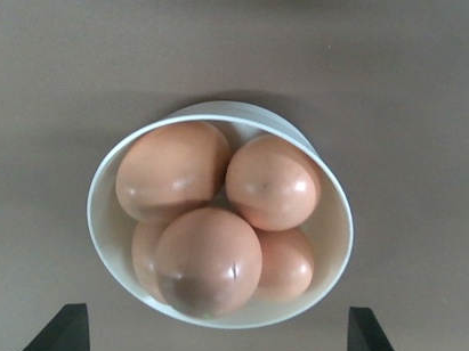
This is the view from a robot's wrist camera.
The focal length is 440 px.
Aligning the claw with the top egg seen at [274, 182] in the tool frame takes 2.0cm to the right and 4.7cm up.
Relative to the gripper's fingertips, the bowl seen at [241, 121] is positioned 0.6cm to the right, 7.2cm up and 3.1cm forward.
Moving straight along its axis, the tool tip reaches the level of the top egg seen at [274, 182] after 2.3cm.
